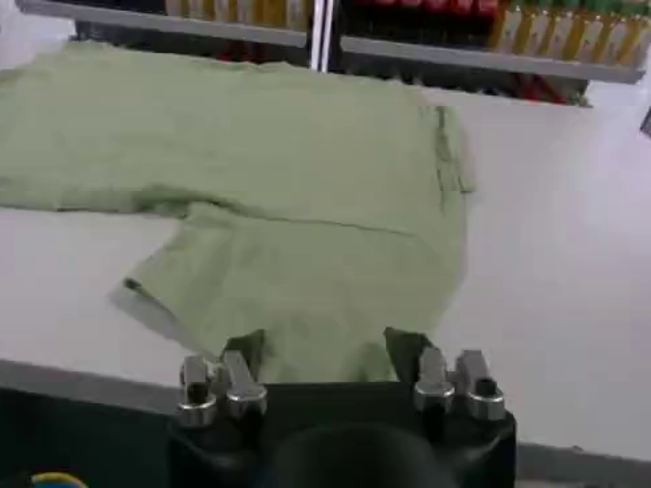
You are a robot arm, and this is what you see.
farther of the spot at pixel (199, 53) and the spot at pixel (59, 68): The spot at pixel (199, 53).
farther of the spot at pixel (458, 129) and the spot at pixel (338, 206): The spot at pixel (458, 129).
farther of the spot at pixel (369, 110) and the spot at pixel (574, 352): The spot at pixel (369, 110).
distance from camera to the spot at pixel (477, 242): 13.4 inches.
